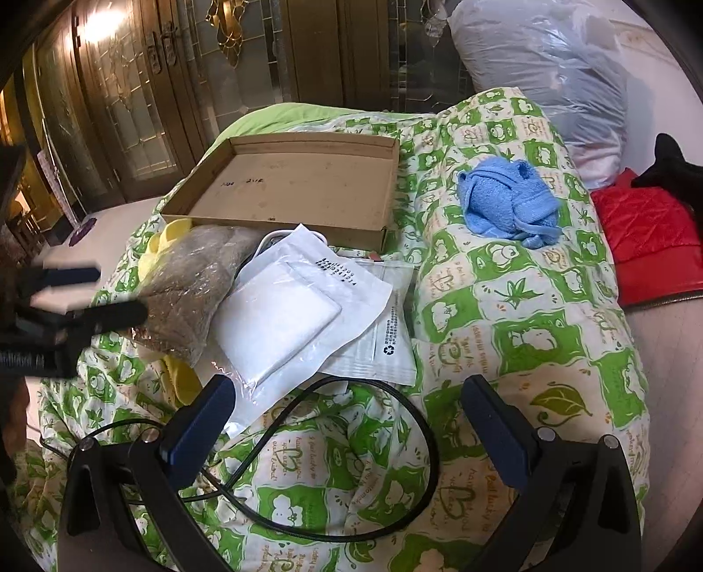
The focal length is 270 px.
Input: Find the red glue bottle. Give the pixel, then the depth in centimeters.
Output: I'd need a view that shows the red glue bottle, and this one doesn't.
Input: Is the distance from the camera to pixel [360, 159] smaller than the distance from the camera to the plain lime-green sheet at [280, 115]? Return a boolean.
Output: True
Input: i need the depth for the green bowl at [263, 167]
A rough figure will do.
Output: This image doesn't seem to have a green bowl in it.
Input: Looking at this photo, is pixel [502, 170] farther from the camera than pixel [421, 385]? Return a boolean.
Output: True
